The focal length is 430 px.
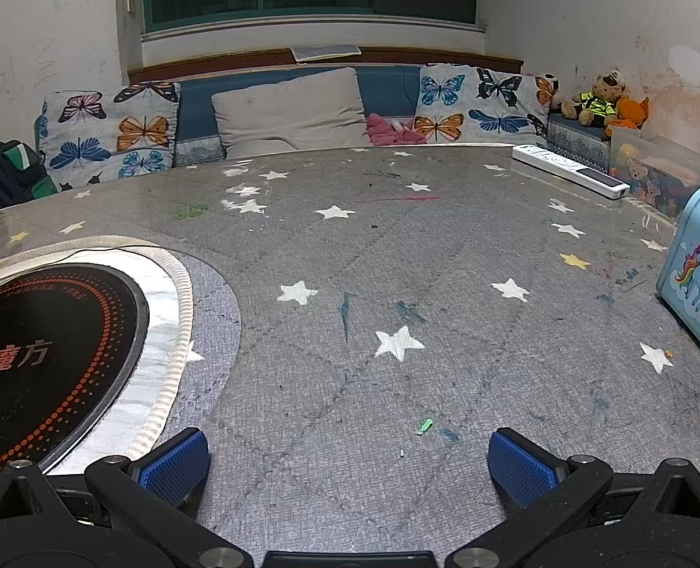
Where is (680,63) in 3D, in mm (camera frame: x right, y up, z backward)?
(1247, 895, -1137)

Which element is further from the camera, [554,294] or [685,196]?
[685,196]

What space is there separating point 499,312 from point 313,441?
0.128 m

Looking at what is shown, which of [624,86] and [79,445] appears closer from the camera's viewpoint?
[79,445]

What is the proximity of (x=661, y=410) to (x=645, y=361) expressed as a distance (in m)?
0.036

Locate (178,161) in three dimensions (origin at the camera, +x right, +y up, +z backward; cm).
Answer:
(-71.0, 52.6, -167.1)

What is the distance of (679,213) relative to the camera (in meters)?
1.128

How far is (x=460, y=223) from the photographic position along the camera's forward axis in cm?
33.1

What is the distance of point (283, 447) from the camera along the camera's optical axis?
0.503 ft

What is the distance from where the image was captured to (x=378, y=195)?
1.249 feet

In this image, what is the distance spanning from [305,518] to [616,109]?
6.579 feet

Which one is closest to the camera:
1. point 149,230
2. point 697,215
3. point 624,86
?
point 697,215

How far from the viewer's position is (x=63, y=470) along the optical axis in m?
0.140

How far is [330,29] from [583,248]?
7.722 feet

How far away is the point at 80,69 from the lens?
150.6 cm

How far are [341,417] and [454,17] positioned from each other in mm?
2961

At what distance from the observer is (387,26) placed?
2.231 meters

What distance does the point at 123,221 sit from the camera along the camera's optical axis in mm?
354

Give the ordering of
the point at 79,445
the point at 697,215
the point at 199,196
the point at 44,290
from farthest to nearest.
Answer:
the point at 199,196, the point at 44,290, the point at 697,215, the point at 79,445

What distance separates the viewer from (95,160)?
1.436 m

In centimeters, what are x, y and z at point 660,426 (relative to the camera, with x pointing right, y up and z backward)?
(14.1, -6.0, -15.1)

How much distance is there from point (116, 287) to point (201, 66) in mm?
1859

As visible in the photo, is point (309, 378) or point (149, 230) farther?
point (149, 230)
